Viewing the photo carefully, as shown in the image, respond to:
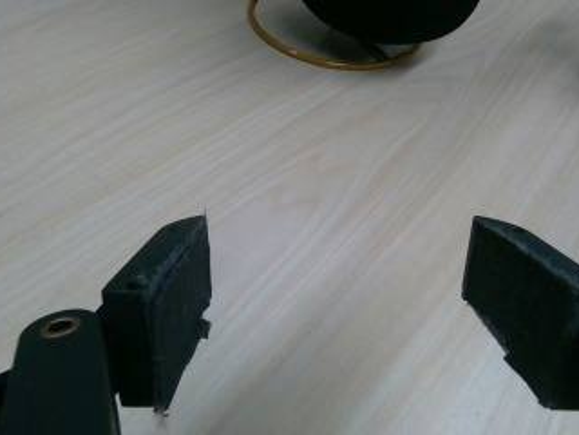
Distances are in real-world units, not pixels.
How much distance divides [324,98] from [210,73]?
0.087m

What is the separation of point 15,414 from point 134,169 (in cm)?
20.0

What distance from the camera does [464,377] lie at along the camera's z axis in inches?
7.01

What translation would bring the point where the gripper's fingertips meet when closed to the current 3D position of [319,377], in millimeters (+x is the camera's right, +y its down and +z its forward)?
(-1, 63, 60)

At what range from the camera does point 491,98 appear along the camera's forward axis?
308 millimetres

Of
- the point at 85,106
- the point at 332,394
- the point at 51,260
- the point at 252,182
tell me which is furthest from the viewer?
the point at 85,106

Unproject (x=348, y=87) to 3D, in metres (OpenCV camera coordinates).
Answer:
(0.045, -0.099, 0.299)

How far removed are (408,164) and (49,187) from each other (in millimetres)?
215

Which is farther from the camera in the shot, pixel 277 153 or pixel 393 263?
pixel 277 153

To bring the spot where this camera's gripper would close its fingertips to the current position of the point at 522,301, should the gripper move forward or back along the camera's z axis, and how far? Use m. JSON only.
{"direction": "back", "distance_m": 0.035}

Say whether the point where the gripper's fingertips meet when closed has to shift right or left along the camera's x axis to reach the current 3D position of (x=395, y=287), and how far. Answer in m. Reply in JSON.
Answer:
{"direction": "right", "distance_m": 0.041}

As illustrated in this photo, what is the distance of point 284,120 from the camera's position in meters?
0.271

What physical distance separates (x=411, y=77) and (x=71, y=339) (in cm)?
31.6

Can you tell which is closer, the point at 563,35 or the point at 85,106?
the point at 85,106

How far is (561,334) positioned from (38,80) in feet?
1.052

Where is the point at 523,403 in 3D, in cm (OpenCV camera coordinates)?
(10.7, 8.4, 17.3)

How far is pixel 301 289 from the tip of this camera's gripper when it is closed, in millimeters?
90

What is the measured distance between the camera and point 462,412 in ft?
0.555

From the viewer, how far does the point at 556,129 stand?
0.962 ft

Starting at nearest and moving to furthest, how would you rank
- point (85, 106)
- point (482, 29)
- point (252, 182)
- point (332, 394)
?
point (332, 394) < point (252, 182) < point (85, 106) < point (482, 29)

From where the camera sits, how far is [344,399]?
0.169 metres

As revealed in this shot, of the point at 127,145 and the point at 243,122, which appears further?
the point at 243,122

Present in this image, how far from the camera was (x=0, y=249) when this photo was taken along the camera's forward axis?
19.8 cm

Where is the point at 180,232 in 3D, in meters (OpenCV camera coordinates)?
(-0.025, 0.003, 0.090)

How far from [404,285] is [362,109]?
14.1 centimetres

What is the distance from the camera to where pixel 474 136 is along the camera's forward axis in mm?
279

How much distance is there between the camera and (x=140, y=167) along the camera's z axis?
9.26 inches
